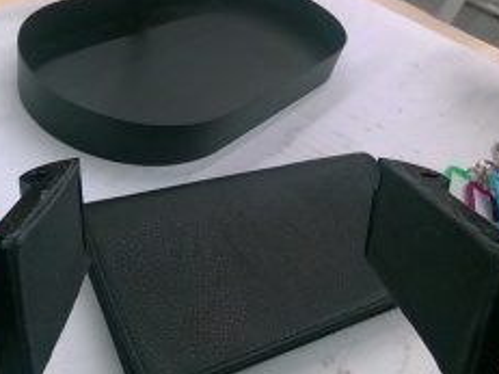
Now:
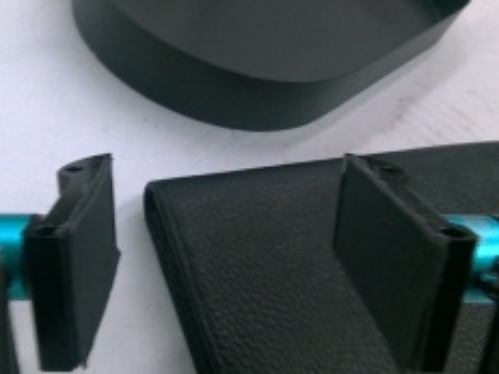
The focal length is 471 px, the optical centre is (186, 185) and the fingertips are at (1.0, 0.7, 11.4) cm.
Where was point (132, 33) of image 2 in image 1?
[59, 104]
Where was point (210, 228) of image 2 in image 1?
[129, 241]
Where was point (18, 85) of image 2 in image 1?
out of view
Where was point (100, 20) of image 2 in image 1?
[37, 98]
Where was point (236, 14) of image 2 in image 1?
[153, 78]
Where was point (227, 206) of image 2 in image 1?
[145, 221]
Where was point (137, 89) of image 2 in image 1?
[70, 145]
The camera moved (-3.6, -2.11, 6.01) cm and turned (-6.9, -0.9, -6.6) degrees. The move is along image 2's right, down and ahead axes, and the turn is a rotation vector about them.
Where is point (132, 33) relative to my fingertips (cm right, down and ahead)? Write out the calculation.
In image 1: (59, 104)
Lens distortion: small
Without the rotation = (59, 104) rotated by (6.9, 0.9, 6.6) degrees = (77, 30)
Parallax in x = 77 - 132 = -55 px
Pixels from centre = 77 - 186 = -109 px
Depth = (focal length * move right - pixels from centre * move ahead) / parallax = (471 * (-3.6) - (-109) * 6.01) / (-55) = (-1695.6 - (-655.09)) / (-55) = -1040.51 / (-55) = 18.9 cm
Right of the camera = (x - centre x) * depth / focal length = (132 - 186) * 18.9 / 471 = -2.2 cm
Down from the camera = (y - centre y) * depth / focal length = (33 - 185) * 18.9 / 471 = -6.1 cm
From the fingertips = (right, down, depth) - fingertips = (-2.2, -6.1, 18.9) - (1.0, 0.7, 11.4) = (-3.2, -6.8, 7.5) cm
Would the fingertips close on that exact spot? no
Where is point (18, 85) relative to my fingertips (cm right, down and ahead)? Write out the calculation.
In image 1: out of view, so can't triangulate
Depth by eye: about 18.8 cm
Right of the camera = (x - centre x) * depth / focal length = (18 - 186) * 18.8 / 471 = -6.7 cm
Down from the camera = (y - centre y) * depth / focal length = (85 - 185) * 18.8 / 471 = -4.0 cm
From the fingertips = (right, down, depth) - fingertips = (-6.7, -4.0, 18.8) - (1.0, 0.7, 11.4) = (-7.7, -4.7, 7.4) cm
Would the fingertips close on that exact spot? no
